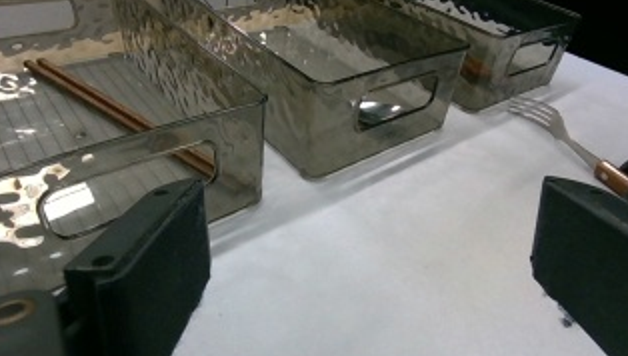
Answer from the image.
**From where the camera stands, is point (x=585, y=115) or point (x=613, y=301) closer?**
point (x=613, y=301)

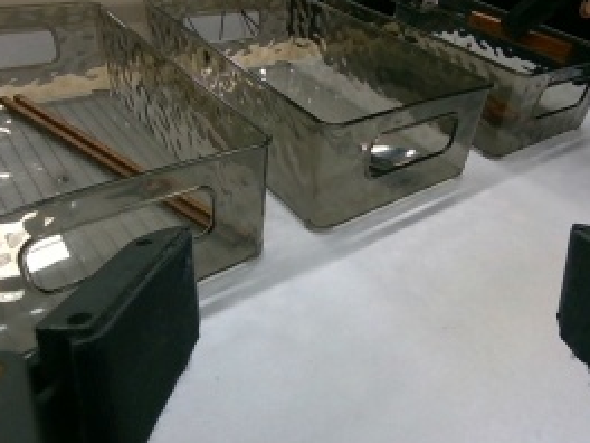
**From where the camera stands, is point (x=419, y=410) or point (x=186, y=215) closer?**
point (x=419, y=410)

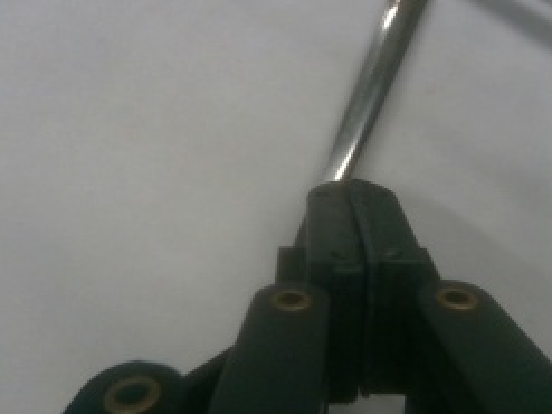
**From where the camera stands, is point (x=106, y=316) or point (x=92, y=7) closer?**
point (x=106, y=316)

